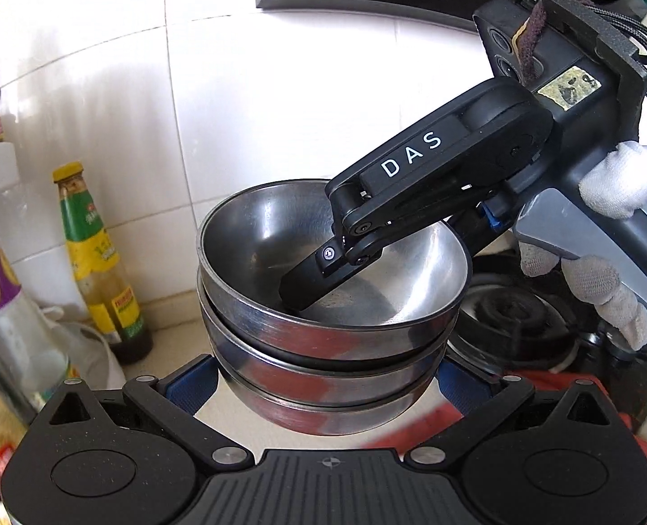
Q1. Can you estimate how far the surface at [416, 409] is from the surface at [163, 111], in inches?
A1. 18.3 in.

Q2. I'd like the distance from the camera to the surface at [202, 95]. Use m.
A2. 0.385 m.

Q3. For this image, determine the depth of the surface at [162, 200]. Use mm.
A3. 422 mm.

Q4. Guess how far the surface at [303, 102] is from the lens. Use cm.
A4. 44.2 cm.

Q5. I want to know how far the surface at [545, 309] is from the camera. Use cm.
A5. 37.4 cm.

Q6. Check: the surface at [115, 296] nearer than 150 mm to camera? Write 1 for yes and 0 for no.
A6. 0

